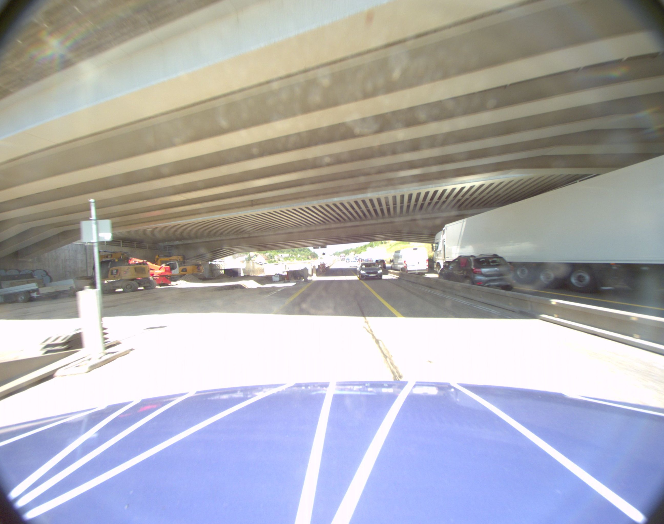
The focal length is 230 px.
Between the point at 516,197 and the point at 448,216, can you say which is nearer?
the point at 516,197

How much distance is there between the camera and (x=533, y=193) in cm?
2175

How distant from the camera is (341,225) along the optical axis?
3429cm

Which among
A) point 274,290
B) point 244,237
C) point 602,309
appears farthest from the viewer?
point 244,237

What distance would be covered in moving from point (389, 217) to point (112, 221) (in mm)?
26290

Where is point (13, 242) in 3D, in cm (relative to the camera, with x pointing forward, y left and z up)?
(1951, 2675, 186)

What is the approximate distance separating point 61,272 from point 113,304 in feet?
61.3

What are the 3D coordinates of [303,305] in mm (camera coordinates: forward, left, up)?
(9043, 1142, -1601)

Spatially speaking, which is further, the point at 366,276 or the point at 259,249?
the point at 259,249

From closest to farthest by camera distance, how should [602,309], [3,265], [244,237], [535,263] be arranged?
[602,309] → [535,263] → [3,265] → [244,237]

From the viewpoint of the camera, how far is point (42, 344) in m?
6.23

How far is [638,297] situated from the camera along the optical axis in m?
7.77

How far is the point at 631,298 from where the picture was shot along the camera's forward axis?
25.4 feet

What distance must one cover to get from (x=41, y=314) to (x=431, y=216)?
116 feet

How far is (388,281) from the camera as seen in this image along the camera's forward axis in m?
17.0

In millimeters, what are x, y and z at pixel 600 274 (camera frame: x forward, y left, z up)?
(7792, -8920, -315)

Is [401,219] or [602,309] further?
[401,219]

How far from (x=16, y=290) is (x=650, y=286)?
34592 millimetres

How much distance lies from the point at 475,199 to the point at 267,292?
883 inches

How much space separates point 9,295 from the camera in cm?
1688

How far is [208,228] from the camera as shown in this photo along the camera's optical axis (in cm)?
2990

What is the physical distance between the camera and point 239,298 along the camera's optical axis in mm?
12150

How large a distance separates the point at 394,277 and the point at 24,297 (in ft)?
90.3
